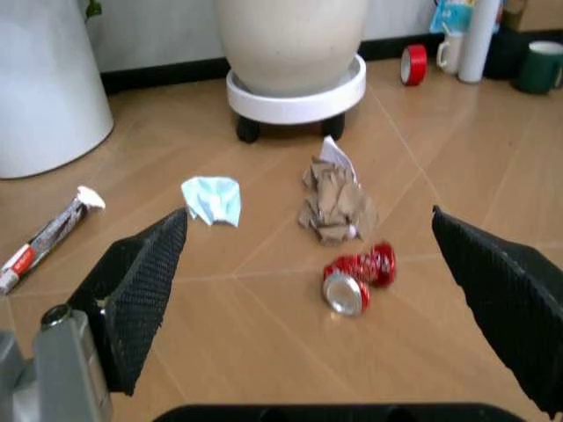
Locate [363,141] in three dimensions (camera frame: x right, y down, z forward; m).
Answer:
(0.224, -0.140, 0.741)

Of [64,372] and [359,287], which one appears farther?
[359,287]

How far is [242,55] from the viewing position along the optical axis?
26.86 inches

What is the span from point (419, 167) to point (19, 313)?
0.809m

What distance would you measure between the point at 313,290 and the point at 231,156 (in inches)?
15.84

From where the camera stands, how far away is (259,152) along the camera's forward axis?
75.3 centimetres

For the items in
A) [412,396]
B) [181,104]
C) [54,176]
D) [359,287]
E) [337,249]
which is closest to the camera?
[412,396]

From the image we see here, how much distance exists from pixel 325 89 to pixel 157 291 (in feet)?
2.199

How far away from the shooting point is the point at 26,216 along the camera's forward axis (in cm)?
65.8

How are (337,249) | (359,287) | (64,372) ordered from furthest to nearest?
(337,249) → (359,287) → (64,372)

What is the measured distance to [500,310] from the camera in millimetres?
84

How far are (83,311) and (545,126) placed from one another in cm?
99.8

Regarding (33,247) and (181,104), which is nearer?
(33,247)

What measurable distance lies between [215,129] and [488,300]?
33.21 inches

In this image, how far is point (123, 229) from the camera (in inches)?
23.55

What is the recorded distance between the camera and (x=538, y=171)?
1.965 ft

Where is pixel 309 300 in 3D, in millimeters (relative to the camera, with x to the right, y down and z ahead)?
(49, 103, 445)

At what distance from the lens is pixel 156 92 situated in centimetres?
113.1

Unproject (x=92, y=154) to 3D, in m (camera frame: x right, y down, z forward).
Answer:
(-0.551, -0.131, 0.833)

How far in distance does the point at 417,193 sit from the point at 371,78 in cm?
55.0

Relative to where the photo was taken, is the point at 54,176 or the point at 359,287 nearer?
the point at 359,287

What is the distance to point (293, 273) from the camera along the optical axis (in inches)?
18.99

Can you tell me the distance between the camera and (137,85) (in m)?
1.179
